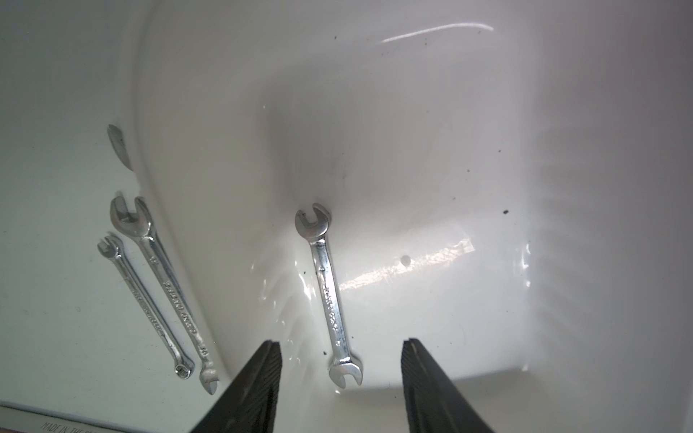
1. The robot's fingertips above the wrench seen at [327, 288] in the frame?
No.
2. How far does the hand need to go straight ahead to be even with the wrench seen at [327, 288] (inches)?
Looks like 2.1 inches.
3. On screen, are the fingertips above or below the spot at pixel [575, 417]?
The fingertips appear above the spot at pixel [575, 417] in the photo.
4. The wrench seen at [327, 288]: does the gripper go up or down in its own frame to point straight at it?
Move the gripper down.
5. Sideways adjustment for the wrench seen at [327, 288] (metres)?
My estimate is 0.010 metres left.
